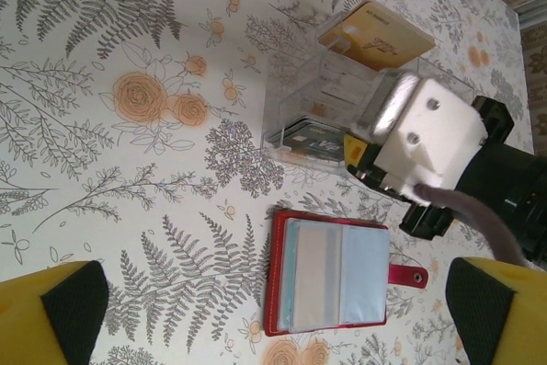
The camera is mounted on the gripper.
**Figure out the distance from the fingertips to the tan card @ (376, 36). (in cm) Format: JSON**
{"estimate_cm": 23.7}

